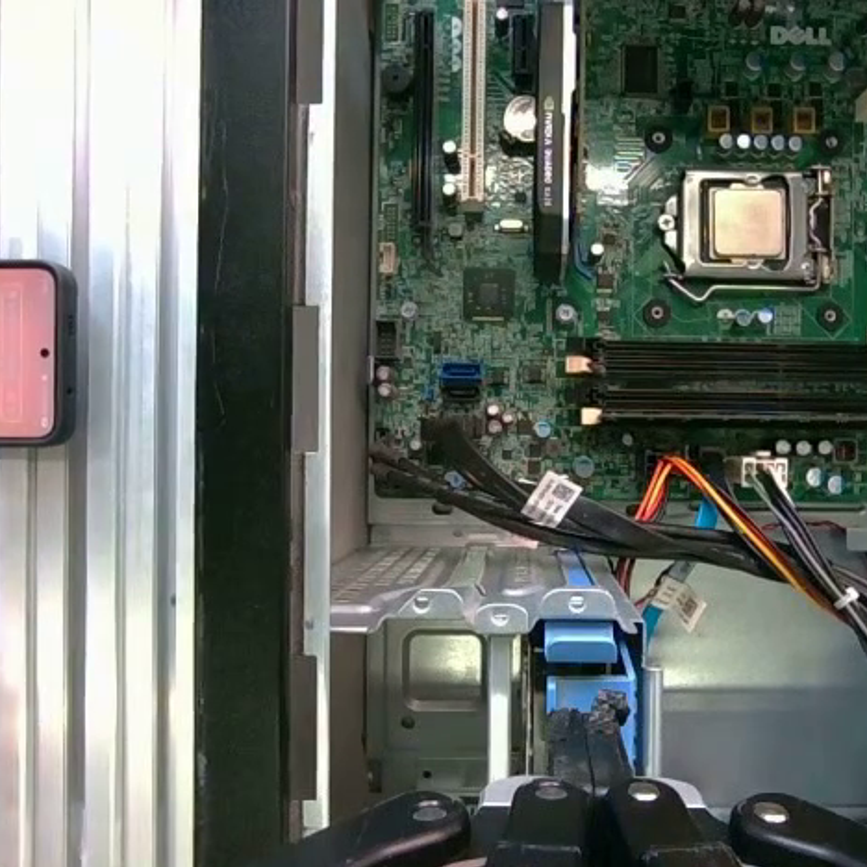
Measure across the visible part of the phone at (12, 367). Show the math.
Actual span ≈ 7.9 cm
Opposite edges: (12, 260), (12, 445)
Apparent span = 445 − 260 = 185 px
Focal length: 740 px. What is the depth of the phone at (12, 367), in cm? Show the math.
Distance from the camera = focal length × actual span / apparent span = 740 × 7.9 / 185 = 31.6 cm
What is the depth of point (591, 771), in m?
0.136
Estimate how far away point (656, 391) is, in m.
0.305
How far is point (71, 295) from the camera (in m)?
0.316
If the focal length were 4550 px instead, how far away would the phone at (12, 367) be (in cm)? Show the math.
Distance from the camera = focal length × actual span / apparent span = 4550 × 7.9 / 185 = 194.3 cm
